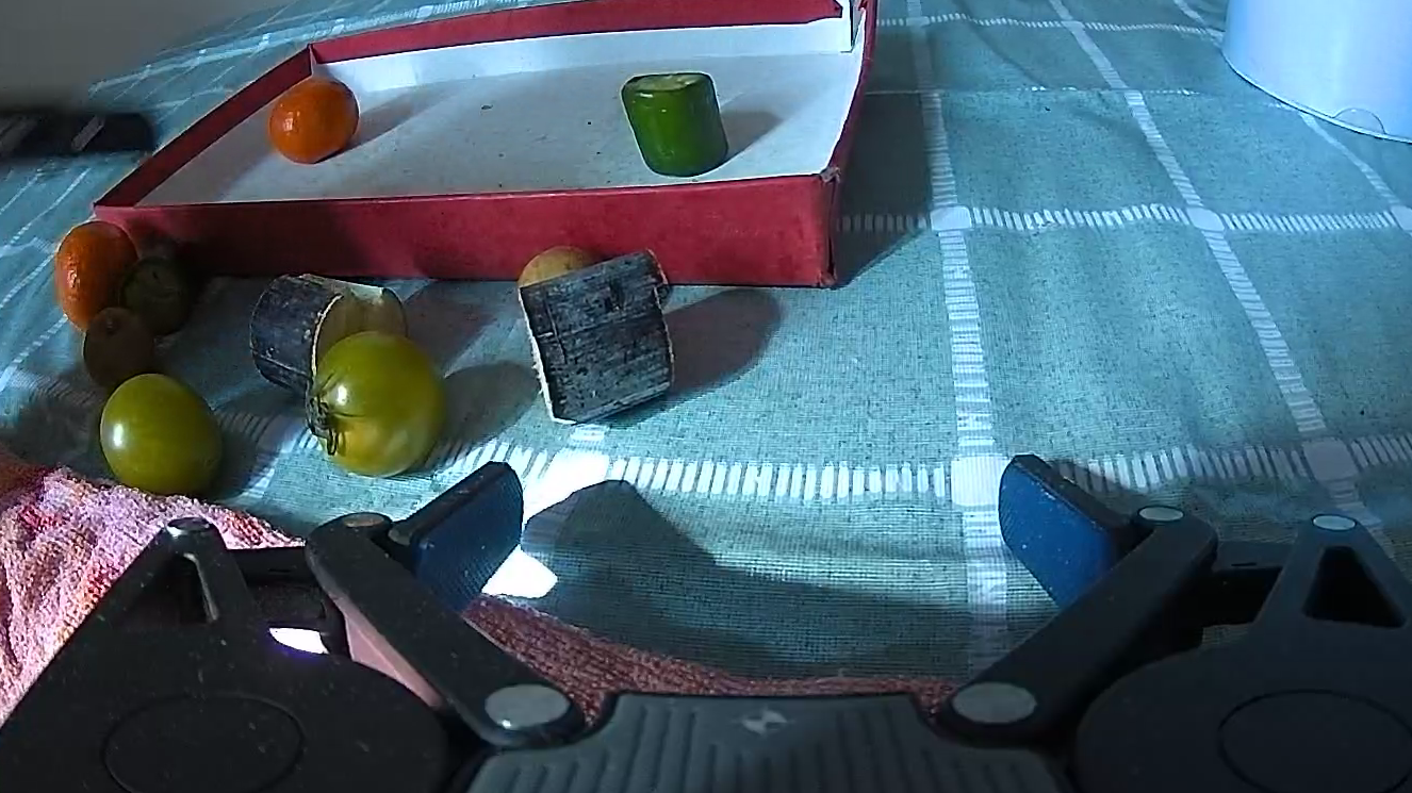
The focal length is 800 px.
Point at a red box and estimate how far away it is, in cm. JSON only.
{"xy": [447, 222], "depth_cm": 22.0}
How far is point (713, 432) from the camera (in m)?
0.181
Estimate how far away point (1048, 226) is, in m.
0.238
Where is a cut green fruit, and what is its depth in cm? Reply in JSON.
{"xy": [672, 108], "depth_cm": 26.6}
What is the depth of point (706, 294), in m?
0.225
